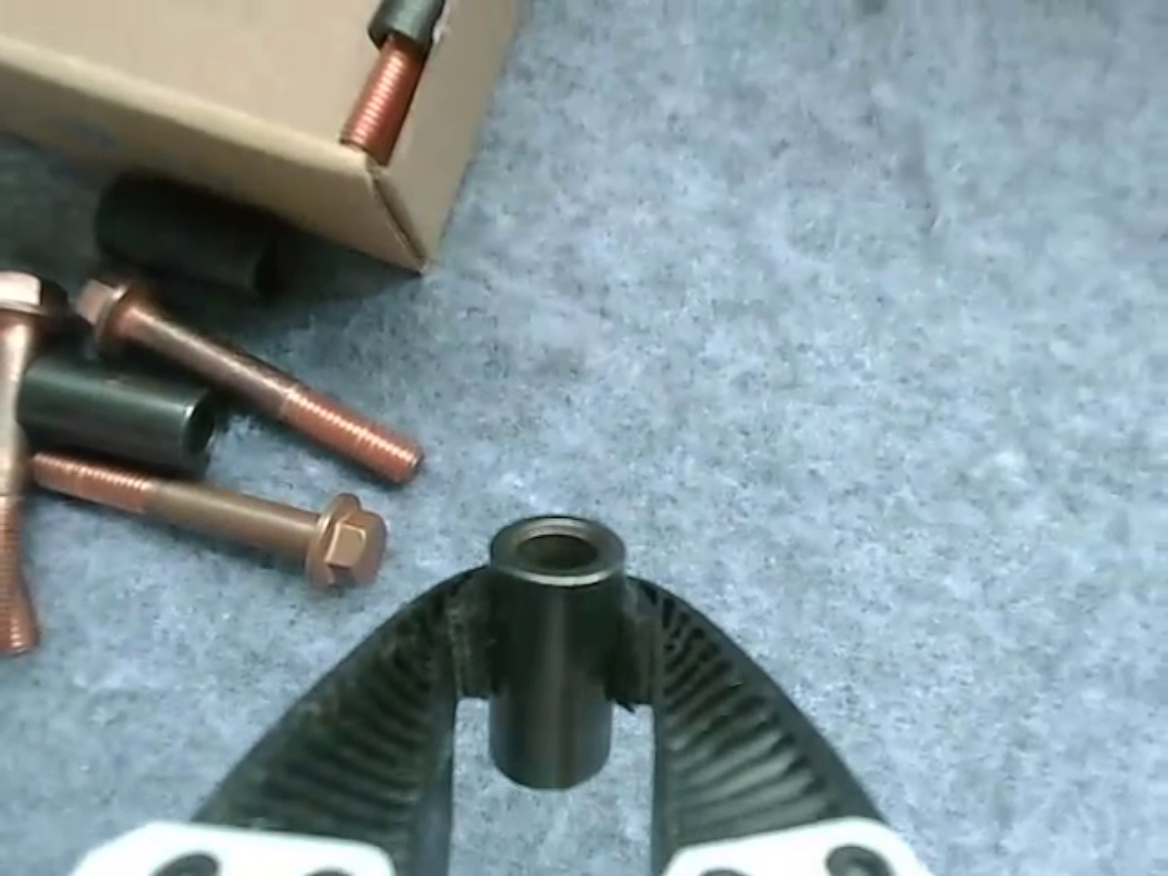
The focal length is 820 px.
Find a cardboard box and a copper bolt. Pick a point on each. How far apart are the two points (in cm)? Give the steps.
Cardboard box: pixel (208, 108), depth: about 13.1 cm
Copper bolt: pixel (119, 309), depth: about 16.5 cm
Difference in the image plane: about 4.3 cm
Depth difference = 16.5 - 13.1 = 3.4 cm
Distance = sqrt(difference in the image plane^2 + depth difference^2) = sqrt(4.3^2 + 3.4^2) = 5.5 cm
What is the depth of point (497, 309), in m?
0.181
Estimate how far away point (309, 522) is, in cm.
16.5
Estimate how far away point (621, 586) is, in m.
0.115
